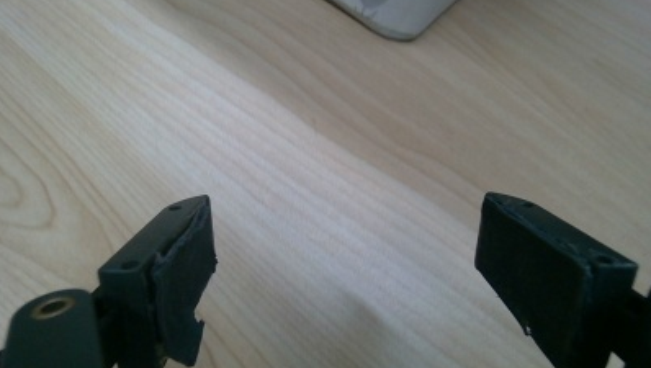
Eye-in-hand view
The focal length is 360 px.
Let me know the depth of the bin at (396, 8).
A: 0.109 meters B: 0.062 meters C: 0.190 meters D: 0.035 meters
C
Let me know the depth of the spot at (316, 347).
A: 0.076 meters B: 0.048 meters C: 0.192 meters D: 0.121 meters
D
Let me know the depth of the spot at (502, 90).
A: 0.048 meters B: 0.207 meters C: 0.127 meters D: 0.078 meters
B
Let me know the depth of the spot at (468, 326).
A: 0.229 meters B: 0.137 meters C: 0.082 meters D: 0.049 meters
B
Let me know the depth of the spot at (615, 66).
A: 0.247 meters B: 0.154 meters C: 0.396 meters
A
